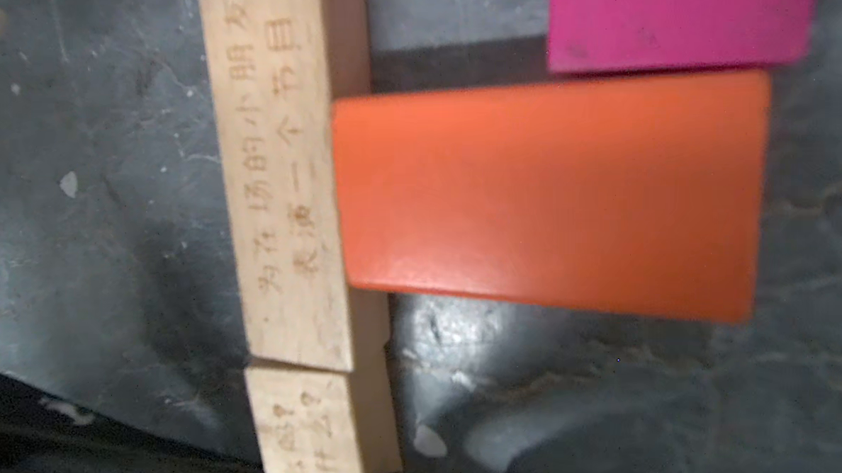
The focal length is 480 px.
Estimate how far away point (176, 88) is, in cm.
10.5
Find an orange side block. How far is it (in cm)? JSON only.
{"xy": [577, 195], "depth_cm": 6.4}
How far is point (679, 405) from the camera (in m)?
0.080
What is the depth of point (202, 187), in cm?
10.8
